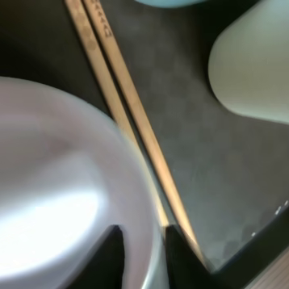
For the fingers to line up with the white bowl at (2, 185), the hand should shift 0.068 meters left.
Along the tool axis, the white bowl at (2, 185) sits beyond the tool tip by 0.036 meters.
